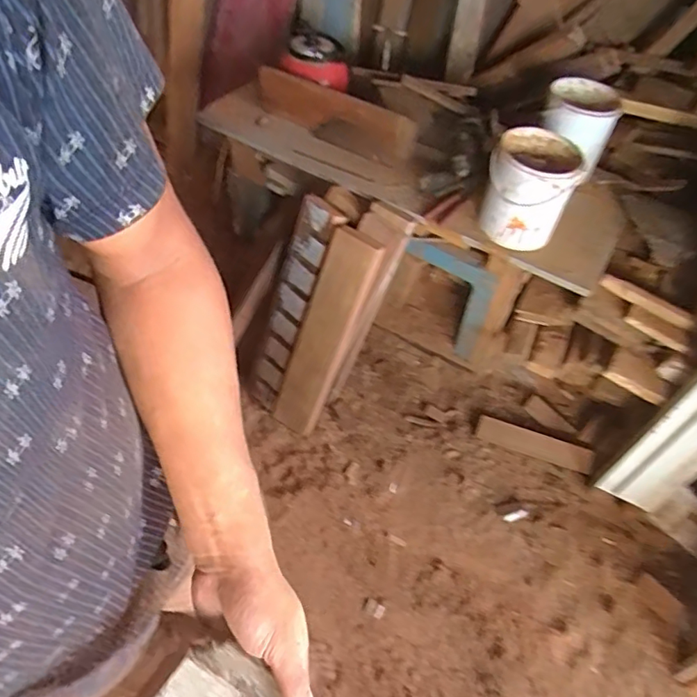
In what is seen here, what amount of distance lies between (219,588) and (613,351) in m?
1.142

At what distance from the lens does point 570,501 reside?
1391 mm

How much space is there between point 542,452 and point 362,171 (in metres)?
0.918

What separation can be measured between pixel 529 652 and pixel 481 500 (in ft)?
1.247

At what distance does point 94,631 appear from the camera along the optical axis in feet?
1.240

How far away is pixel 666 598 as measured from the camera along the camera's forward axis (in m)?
1.268

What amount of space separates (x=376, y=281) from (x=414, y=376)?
1.399 ft

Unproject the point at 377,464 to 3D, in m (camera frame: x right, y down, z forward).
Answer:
(0.086, 0.328, 1.446)

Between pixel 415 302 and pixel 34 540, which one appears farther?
pixel 415 302

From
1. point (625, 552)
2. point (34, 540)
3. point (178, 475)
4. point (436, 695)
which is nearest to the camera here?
point (34, 540)

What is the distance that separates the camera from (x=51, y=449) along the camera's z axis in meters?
0.271

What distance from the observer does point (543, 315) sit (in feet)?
4.310

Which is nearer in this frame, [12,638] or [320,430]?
[12,638]

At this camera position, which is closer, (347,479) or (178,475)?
(178,475)

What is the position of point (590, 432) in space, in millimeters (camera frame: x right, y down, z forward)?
(694, 242, 1441)

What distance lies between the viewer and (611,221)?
129.3cm

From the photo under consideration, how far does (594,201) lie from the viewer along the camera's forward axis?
4.318ft

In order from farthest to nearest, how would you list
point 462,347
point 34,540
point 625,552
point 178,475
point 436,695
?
point 462,347
point 625,552
point 436,695
point 178,475
point 34,540

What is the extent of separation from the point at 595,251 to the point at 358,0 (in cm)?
134.2

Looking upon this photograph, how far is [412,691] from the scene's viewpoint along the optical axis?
45.93 inches

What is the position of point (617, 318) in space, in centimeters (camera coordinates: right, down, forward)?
(64.0, -6.9, 120.5)

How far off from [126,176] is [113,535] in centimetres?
23.0

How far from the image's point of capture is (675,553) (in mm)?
1338
